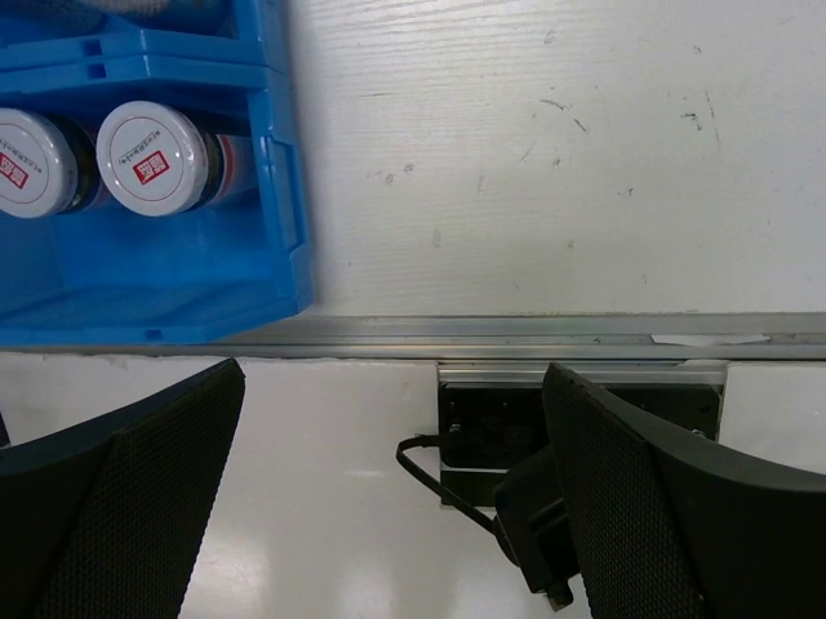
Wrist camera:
<question>What forward advance puts the fingertips level with the blue bin located at (107, 276)? Give it in inches. Just the number.</question>
<answer>7.9</answer>
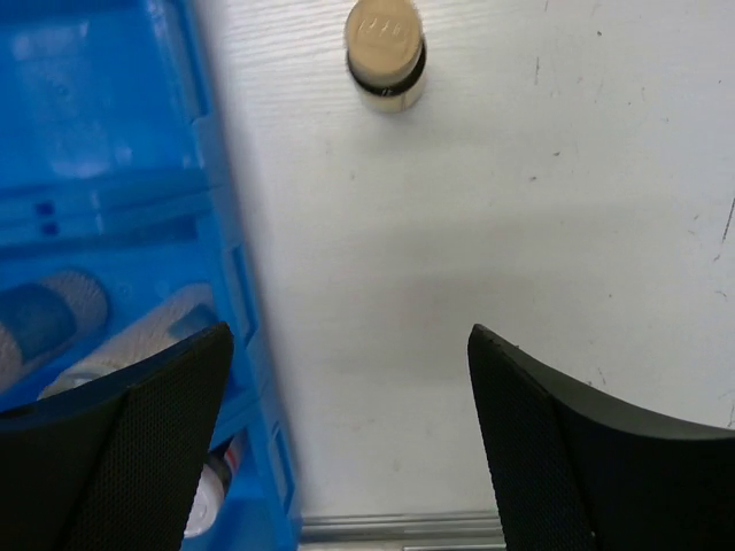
<question>What forward advance puts the fingertips level with the blue bin located at (118, 194)? Give it in inches. Just the number.</question>
<answer>4.0</answer>
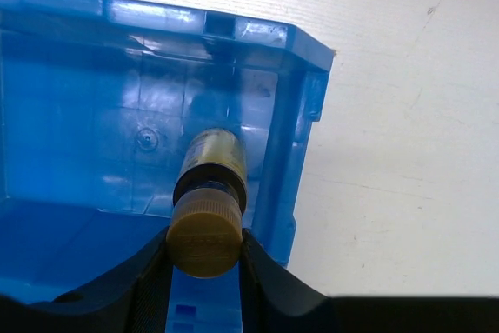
<question>What forward advance puts the fingertips level with the blue bin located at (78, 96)? Give it in inches. Just the number.</question>
<answer>5.4</answer>
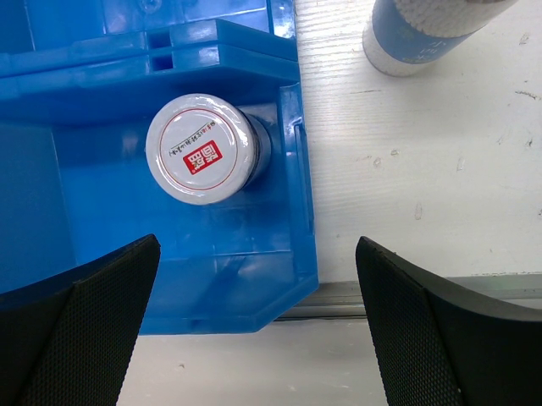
<question>What forward advance puts the fingertips level with the blue bin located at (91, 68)? Give it in inches. Just the number.</question>
<answer>3.2</answer>
